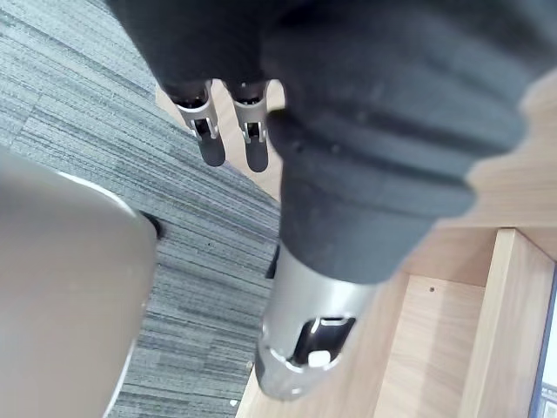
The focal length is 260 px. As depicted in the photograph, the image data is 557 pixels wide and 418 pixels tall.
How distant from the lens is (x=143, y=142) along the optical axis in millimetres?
535

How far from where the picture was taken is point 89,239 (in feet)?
0.532

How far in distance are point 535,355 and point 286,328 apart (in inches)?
14.84

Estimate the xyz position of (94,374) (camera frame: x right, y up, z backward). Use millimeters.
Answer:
(-99, -81, -135)

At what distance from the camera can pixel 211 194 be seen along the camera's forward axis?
0.592m

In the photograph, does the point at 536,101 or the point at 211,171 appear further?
the point at 211,171

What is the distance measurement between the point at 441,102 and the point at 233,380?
696 millimetres

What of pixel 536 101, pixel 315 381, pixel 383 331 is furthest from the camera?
pixel 383 331

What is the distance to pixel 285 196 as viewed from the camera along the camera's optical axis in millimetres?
56

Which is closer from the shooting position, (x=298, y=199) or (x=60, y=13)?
(x=298, y=199)

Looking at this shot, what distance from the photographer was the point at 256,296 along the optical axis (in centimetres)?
63.1

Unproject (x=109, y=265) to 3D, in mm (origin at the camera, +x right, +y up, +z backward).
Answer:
(-112, -31, -167)

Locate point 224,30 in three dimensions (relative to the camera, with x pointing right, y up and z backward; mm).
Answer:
(-12, 37, -52)

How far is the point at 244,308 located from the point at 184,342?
5.53 inches

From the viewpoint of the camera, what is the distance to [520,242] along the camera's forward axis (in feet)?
0.953

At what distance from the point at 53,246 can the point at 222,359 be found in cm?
54.4

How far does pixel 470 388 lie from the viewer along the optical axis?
10.66 inches

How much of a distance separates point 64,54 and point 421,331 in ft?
3.191

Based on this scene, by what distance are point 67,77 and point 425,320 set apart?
36.94 inches

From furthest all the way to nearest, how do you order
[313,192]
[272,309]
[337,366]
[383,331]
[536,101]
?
[383,331], [337,366], [536,101], [272,309], [313,192]

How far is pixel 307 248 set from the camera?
0.201ft

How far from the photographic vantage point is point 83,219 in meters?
0.165

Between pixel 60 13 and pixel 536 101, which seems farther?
pixel 60 13
